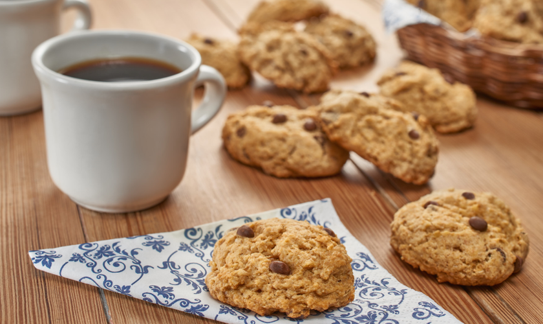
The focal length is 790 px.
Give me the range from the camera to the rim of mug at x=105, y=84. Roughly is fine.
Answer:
Depth: 14 inches.
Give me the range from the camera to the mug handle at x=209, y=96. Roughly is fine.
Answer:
Depth: 17 inches.
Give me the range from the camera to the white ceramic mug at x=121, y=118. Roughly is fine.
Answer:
Depth: 15 inches.
